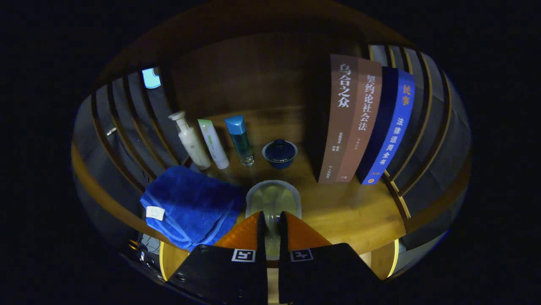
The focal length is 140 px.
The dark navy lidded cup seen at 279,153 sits 28.8 centimetres from the camera.
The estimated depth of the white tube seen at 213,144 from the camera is 29.2 centimetres.
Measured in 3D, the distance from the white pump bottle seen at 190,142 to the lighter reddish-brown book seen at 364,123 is 34.8 centimetres.
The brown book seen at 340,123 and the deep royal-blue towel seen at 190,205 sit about 27.0 centimetres from each other.
